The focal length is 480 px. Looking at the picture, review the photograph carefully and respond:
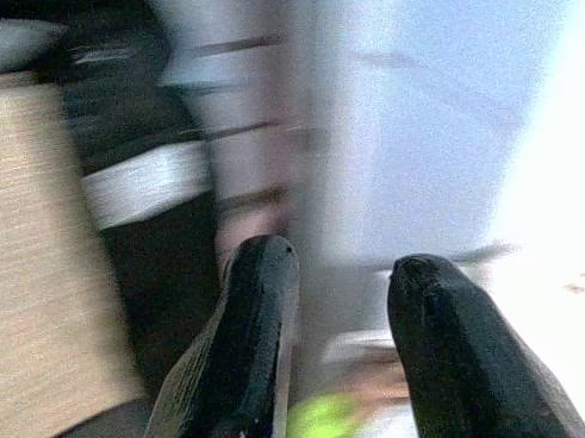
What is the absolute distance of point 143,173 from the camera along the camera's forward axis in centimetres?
32.6

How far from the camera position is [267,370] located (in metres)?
0.06

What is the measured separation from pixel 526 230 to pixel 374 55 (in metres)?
0.14

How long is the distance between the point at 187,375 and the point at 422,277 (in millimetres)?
45

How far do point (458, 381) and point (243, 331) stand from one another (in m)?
0.03

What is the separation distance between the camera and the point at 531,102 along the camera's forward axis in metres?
0.23

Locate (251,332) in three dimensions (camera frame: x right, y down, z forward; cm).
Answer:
(-0.6, 1.6, 6.7)

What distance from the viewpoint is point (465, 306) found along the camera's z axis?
7.4cm

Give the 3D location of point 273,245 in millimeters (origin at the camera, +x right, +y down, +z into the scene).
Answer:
(-4, 5, 95)

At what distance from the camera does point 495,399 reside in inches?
2.35

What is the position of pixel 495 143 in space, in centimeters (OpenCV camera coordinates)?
(11.0, -4.1, 25.9)

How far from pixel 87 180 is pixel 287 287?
10.21 inches

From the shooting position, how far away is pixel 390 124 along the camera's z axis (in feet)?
1.08

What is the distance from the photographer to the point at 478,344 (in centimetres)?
6.7

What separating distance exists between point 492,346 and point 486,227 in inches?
9.34

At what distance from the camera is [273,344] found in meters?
0.07

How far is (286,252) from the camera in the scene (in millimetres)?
95
